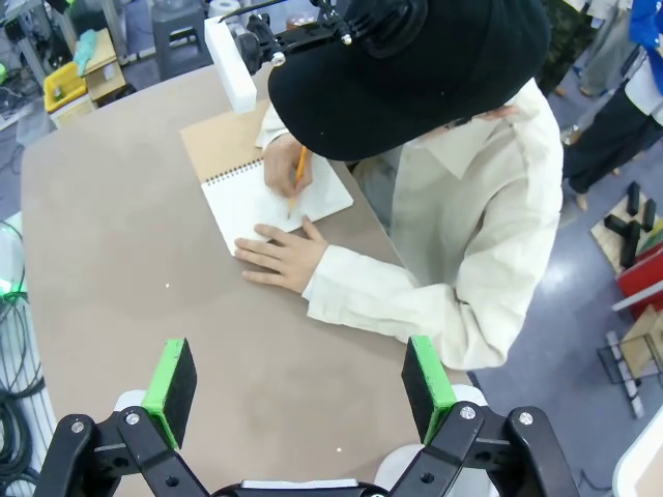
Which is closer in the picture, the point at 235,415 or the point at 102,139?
the point at 235,415

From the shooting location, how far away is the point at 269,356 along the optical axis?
0.498 m

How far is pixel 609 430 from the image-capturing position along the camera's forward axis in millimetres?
1321

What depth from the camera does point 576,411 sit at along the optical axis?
135.6cm

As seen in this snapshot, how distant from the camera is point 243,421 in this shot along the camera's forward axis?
460 mm

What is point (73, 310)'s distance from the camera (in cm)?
48.7

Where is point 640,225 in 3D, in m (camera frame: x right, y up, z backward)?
(1.795, 0.191, -1.662)

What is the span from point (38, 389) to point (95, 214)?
37.9 cm

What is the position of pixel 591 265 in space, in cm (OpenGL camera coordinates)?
(135.9, -4.0, -165.7)

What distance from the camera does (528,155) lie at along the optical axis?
41.3 centimetres

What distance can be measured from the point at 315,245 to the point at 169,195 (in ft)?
0.873

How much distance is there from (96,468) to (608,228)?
2354mm

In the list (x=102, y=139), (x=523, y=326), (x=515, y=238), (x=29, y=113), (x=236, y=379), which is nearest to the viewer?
(x=515, y=238)

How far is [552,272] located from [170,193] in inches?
66.94

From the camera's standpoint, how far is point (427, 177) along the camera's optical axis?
562mm

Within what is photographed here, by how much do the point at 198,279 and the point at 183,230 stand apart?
0.086 metres

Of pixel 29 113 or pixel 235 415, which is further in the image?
pixel 29 113

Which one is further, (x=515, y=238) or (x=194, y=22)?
(x=194, y=22)

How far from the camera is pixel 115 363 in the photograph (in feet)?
1.534

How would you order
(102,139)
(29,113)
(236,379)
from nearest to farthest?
1. (236,379)
2. (102,139)
3. (29,113)

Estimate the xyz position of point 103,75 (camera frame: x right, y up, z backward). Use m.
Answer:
(-1.205, 0.962, -1.556)

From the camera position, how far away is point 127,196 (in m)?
0.570

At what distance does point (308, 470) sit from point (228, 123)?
585 millimetres
